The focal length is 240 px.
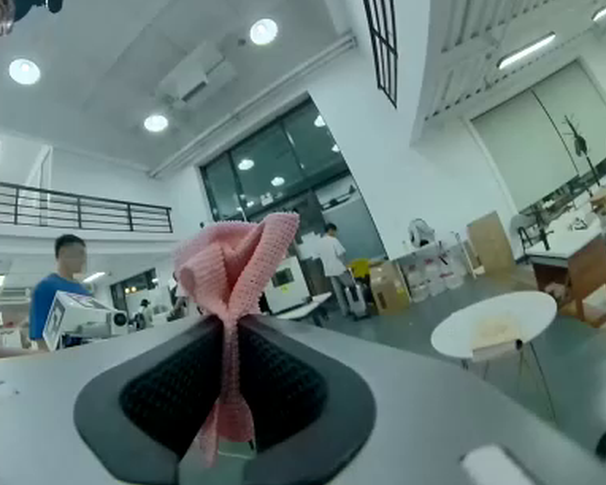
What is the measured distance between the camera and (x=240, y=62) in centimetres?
458.0

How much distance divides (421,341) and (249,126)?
529.0 cm

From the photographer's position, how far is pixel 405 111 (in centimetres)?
350.8

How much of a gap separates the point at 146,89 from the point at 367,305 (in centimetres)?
652.4

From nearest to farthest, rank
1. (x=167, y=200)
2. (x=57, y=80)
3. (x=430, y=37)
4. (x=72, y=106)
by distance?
(x=430, y=37) < (x=57, y=80) < (x=72, y=106) < (x=167, y=200)

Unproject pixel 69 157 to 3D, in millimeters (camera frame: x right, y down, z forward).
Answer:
(-5451, -1836, 3649)

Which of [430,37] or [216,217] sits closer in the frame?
[430,37]

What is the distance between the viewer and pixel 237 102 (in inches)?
222.38

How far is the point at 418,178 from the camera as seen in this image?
14.393 feet

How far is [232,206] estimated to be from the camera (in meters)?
5.947

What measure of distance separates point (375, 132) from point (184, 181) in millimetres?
4957

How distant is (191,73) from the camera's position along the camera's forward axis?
357.6cm

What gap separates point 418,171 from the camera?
172.50 inches

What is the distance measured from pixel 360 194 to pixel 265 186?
225.4 centimetres

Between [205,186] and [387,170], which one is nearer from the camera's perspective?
[387,170]

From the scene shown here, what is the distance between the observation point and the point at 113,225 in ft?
14.105

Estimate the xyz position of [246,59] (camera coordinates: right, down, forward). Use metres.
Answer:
(-1.111, -4.352, 4.577)

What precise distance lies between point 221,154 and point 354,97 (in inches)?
145.53

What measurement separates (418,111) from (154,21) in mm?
4939

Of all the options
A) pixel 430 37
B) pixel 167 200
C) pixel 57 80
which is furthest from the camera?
pixel 167 200

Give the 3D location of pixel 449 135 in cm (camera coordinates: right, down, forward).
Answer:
(286.0, -183.2, 415.3)

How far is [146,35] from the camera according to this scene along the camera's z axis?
2875 millimetres

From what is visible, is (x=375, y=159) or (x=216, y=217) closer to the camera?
(x=375, y=159)
